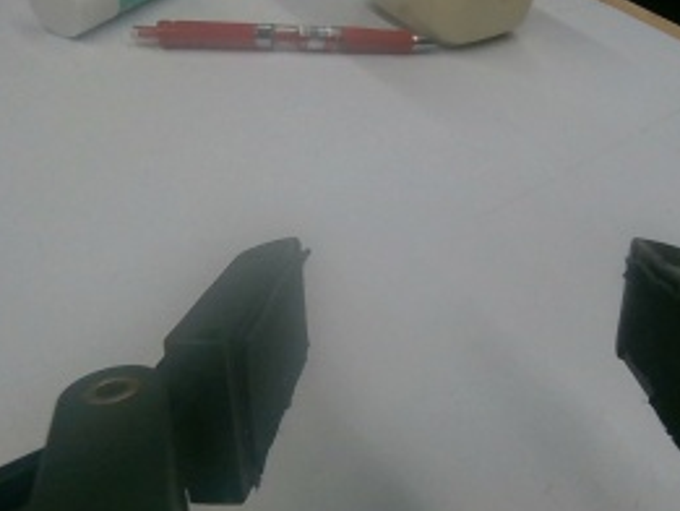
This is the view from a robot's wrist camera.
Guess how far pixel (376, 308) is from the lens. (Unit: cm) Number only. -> 17.3
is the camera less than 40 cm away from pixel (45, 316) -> Yes.
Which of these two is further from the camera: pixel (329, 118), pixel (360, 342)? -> pixel (329, 118)
